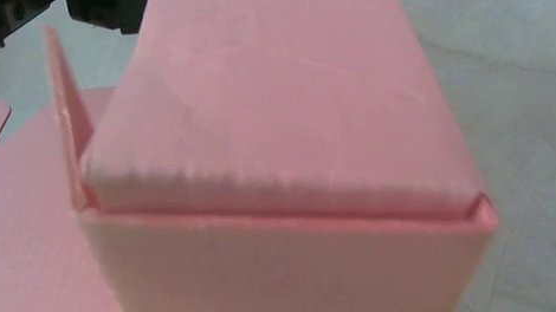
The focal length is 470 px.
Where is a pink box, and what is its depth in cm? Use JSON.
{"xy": [286, 215], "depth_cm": 4.9}
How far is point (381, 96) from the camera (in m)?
0.06
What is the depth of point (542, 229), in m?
0.27
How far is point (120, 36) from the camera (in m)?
0.46
